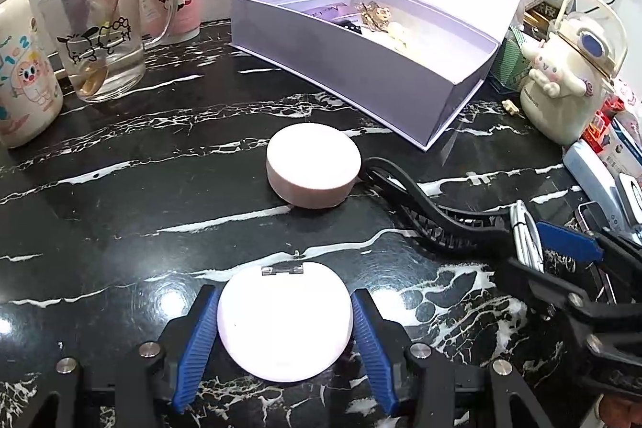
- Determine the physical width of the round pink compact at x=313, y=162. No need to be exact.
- 5 cm
